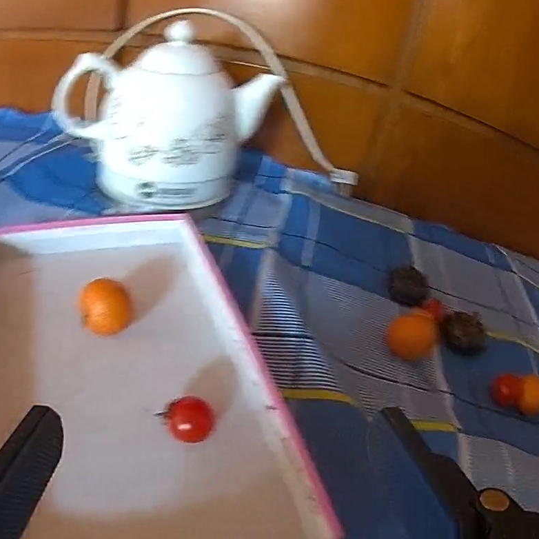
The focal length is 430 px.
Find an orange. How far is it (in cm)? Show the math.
Location: (105, 300)
Edges: (97, 278), (113, 334)
Size in the image = sqrt((113 - 97)**2 + (334 - 278)**2) = 58 px
Real size ~ 3.9 cm
Distance = focal length * real size / size in the image = 430 * 3.9 / 58 = 28.9 cm
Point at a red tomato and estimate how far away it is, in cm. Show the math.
Location: (189, 419)
Edges: (179, 398), (200, 440)
Size in the image = sqrt((200 - 179)**2 + (440 - 398)**2) = 47 px
Real size ~ 2.7 cm
Distance = focal length * real size / size in the image = 430 * 2.7 / 47 = 24.7 cm
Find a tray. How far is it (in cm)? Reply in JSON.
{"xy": [143, 515], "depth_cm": 19.9}
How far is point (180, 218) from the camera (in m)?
0.377
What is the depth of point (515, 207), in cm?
52.0
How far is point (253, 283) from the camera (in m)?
0.357
